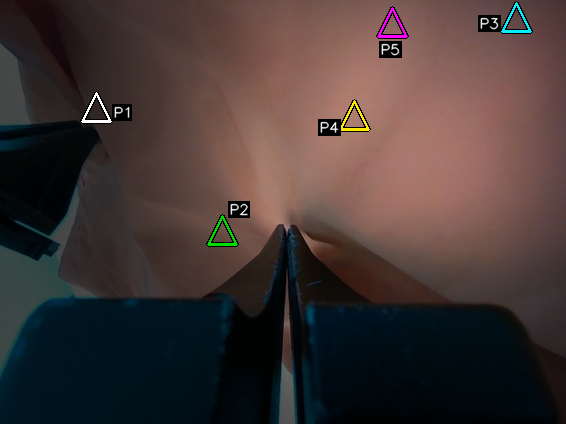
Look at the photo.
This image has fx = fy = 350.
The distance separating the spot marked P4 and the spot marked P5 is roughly 1 inch.
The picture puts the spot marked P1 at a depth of 9 inches.
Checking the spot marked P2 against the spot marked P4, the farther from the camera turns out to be the spot marked P2.
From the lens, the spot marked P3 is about 3 inches away.
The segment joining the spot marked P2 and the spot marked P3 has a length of 6 inches.
